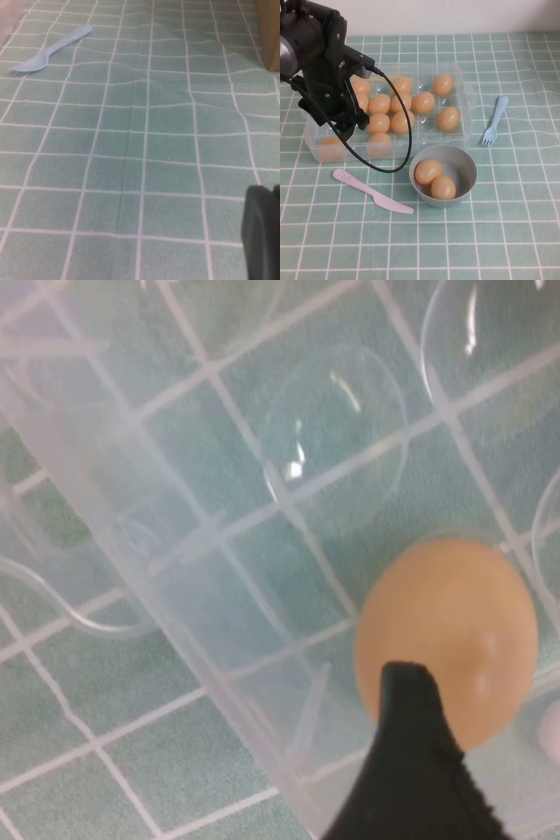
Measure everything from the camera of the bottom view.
[request] Can you tell how far the cups at (336, 435) is from the camera?
[reply] 18.3 centimeters
[request] Can you tell how far the spot at pixel (155, 367) is from the camera?
[reply] 19.1 centimeters
[request] Can you tell how far the egg at (449, 635) is from the camera?
[reply] 15.7 centimeters
